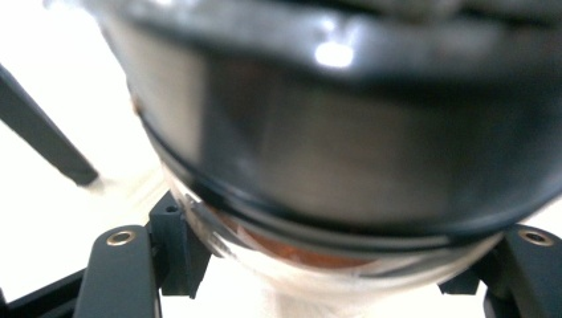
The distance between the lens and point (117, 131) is 24.6 centimetres.
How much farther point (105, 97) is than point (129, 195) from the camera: 5.6 centimetres.
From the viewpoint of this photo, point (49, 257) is 18.4 centimetres away.
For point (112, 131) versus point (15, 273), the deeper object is point (112, 131).
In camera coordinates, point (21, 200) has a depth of 20.4 centimetres.
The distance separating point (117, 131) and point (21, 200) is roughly 8.1 centimetres.
